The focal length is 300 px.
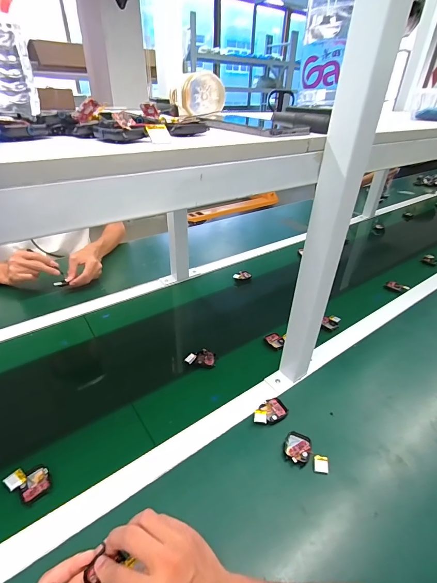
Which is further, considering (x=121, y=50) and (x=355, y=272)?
(x=121, y=50)

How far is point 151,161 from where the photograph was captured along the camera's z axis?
256 mm

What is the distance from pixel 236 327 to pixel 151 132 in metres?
0.598

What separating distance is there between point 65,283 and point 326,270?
0.633m

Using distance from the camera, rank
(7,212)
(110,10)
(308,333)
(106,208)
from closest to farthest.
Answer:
1. (7,212)
2. (106,208)
3. (308,333)
4. (110,10)

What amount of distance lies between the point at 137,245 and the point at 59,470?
0.706 meters

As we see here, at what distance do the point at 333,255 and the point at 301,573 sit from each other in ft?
1.283

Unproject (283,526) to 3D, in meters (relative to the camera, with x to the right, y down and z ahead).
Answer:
(0.084, 0.304, 0.388)

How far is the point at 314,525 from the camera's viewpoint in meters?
0.386

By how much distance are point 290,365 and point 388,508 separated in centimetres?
23.2

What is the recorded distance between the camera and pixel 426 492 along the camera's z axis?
419 mm

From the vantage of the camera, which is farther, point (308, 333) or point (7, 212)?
point (308, 333)

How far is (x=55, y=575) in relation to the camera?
29.2cm

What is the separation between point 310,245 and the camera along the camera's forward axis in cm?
43.3

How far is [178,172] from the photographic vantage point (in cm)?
27.5

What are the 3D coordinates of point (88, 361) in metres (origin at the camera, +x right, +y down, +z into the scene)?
(-0.445, 0.237, 1.026)

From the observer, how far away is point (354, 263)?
53.90 inches

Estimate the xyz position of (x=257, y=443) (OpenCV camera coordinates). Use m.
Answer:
(0.060, 0.233, 0.460)

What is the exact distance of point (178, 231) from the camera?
2.511 ft

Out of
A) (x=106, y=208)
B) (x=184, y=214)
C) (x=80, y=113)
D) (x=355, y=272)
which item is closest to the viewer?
(x=106, y=208)

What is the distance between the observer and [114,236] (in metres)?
0.968

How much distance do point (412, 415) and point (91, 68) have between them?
2828 mm

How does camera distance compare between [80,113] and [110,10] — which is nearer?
[80,113]
